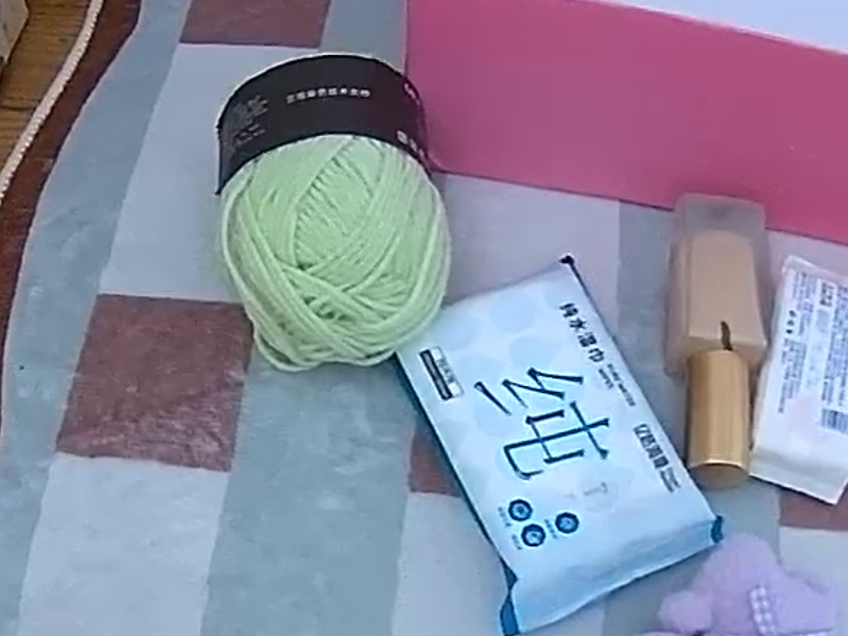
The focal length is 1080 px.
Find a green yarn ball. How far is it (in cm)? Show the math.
Pixel: (332, 246)
Edges: (219, 218), (444, 202)
Size in the image = sqrt((444 - 219)^2 + (218 - 202)^2) = 226 px
Actual size: about 7.5 cm
Depth = focal length * actual size / size in the image = 1080 * 7.5 / 226 = 35.8 cm
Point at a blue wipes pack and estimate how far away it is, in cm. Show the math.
Pixel: (552, 438)
Edges: (475, 296), (617, 590)
Size in the image = sqrt((617 - 475)^2 + (590 - 296)^2) = 326 px
Actual size: about 11.7 cm
Depth = focal length * actual size / size in the image = 1080 * 11.7 / 326 = 38.8 cm
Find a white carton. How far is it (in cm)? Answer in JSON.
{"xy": [812, 373], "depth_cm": 37.8}
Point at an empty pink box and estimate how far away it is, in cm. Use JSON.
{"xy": [753, 123], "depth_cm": 36.9}
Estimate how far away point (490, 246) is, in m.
0.418
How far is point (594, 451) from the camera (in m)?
0.362
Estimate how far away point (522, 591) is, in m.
0.341
